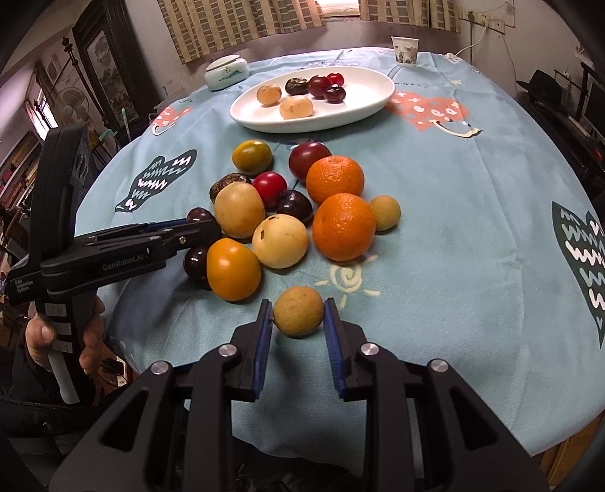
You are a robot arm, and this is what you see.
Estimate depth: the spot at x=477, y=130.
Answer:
0.215m.
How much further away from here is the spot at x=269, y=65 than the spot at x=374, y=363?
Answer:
0.506m.
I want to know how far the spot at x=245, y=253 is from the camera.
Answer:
0.148m.
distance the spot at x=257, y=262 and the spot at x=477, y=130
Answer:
0.324m.
